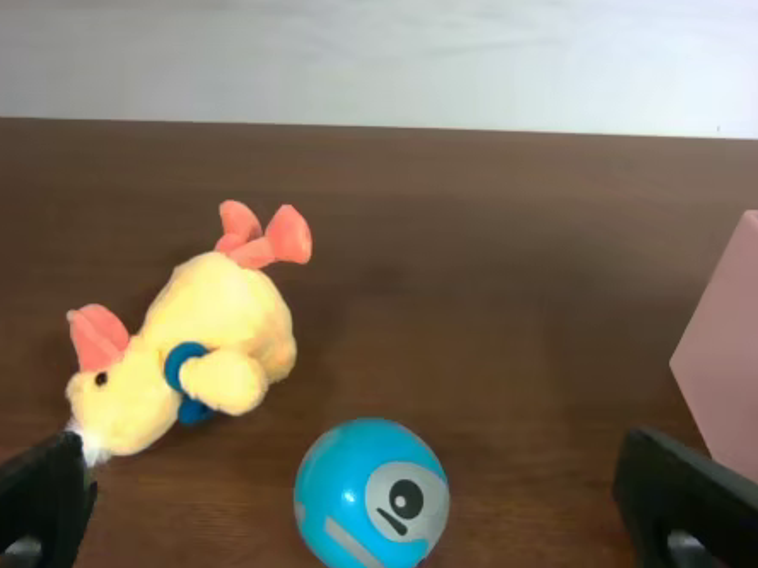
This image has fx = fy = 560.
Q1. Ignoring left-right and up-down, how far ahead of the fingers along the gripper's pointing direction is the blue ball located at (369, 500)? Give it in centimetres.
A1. About 6.1 centimetres.

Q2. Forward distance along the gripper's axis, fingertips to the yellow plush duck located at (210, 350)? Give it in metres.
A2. About 0.144 metres along the axis.

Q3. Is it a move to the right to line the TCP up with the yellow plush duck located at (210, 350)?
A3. no

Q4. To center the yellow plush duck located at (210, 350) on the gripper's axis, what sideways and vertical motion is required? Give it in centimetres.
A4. Move the gripper 6.9 centimetres left and 7.8 centimetres down.

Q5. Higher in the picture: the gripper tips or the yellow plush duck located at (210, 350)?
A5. The yellow plush duck located at (210, 350) is higher in the picture.

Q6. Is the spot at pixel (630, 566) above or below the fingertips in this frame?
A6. In the frame, the spot at pixel (630, 566) is below the fingertips.

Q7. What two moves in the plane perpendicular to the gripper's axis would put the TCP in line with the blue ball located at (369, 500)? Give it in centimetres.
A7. To center the blue ball located at (369, 500) on the tool axis, the gripper moves 0.4 centimetres right and 8.1 centimetres down.

